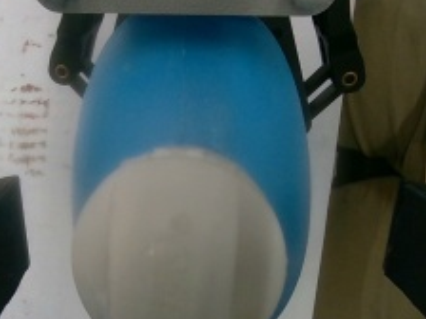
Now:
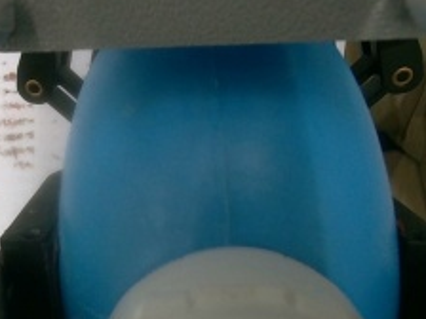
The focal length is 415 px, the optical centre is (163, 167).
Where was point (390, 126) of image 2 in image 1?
[389, 152]
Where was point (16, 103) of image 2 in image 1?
[30, 113]
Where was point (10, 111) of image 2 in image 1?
[25, 120]
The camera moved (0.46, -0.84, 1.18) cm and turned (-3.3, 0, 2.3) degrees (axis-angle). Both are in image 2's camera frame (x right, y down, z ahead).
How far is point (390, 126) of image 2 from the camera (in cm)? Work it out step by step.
Match in image 1: (389, 152)
Lens distortion: small
Corrected for the turn = (389, 152) rotated by (3.3, 0, -2.3) degrees = (389, 119)
Parallax in y = 119 − 126 = -7 px, too small to triangulate
Estimated depth ≈ 42.3 cm
